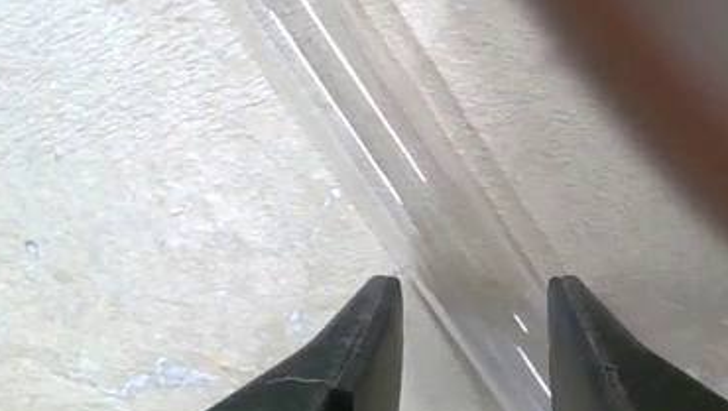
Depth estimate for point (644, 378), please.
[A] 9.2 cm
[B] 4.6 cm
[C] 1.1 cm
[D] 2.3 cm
[A] 9.2 cm
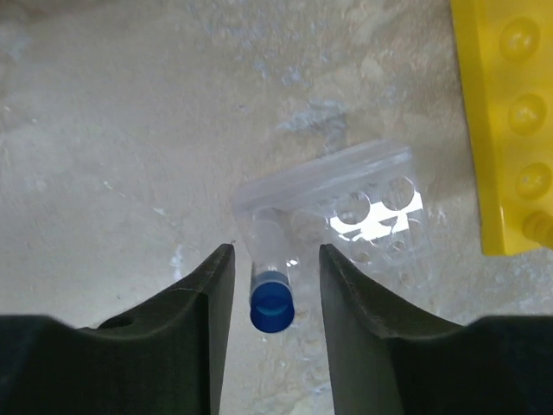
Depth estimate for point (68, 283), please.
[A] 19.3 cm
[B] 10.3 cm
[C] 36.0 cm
[A] 19.3 cm
